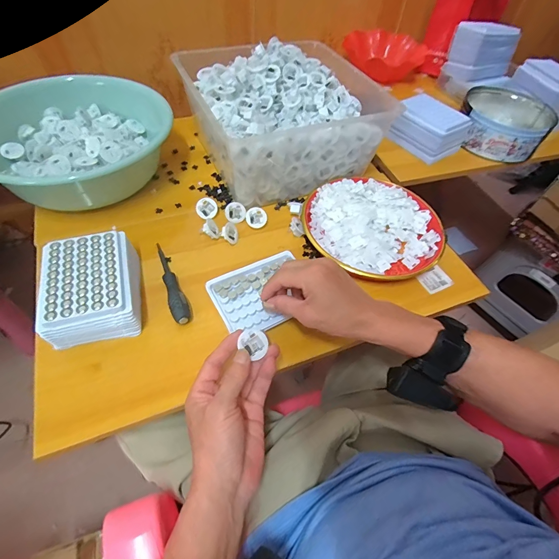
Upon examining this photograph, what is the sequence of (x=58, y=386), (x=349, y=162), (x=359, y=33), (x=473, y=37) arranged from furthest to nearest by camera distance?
1. (x=359, y=33)
2. (x=473, y=37)
3. (x=349, y=162)
4. (x=58, y=386)

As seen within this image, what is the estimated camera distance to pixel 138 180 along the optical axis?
539mm

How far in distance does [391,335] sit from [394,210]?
0.27 meters

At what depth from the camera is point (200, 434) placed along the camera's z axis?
29.7 cm

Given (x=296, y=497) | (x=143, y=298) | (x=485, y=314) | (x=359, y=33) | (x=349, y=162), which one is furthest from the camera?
(x=485, y=314)

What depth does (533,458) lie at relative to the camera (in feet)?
1.22

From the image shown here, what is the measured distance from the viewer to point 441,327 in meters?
0.35

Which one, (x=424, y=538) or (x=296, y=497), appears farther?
(x=296, y=497)

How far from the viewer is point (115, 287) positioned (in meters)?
0.38

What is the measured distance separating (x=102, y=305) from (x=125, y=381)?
0.295 ft

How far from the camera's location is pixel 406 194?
1.825ft

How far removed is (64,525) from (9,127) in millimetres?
726

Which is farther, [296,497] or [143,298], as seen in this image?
[143,298]

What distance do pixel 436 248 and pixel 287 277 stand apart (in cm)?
26.3

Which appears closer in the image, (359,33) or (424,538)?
(424,538)

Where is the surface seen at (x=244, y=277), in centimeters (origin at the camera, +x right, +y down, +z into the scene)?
(-4.7, -0.3, 44.7)

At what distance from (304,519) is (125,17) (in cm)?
95.2

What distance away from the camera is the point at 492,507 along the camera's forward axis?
295 millimetres

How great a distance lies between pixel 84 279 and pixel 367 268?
364 mm

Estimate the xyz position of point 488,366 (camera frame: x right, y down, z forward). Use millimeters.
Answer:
(212, 88, 338)

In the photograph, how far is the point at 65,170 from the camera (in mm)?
496

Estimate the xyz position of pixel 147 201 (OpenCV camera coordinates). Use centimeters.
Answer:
(-21.2, -12.6, 53.8)

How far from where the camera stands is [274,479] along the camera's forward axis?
33.3 centimetres
